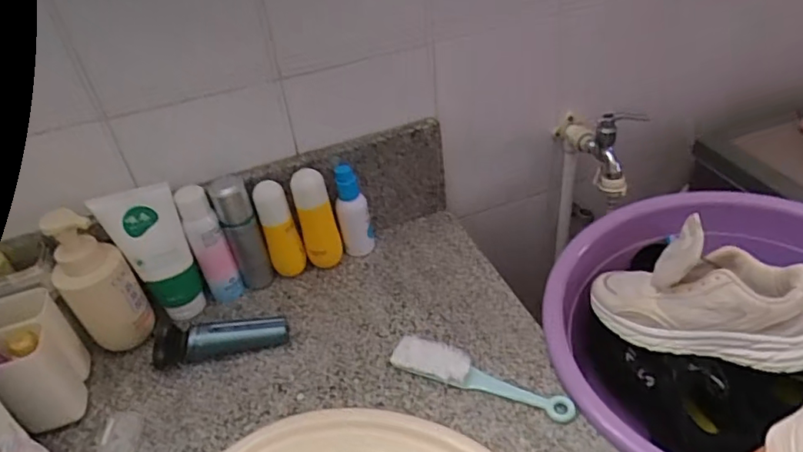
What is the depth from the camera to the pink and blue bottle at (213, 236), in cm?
72.8
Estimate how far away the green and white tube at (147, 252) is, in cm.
70.1
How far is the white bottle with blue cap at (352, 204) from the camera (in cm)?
78.4
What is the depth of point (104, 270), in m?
0.638
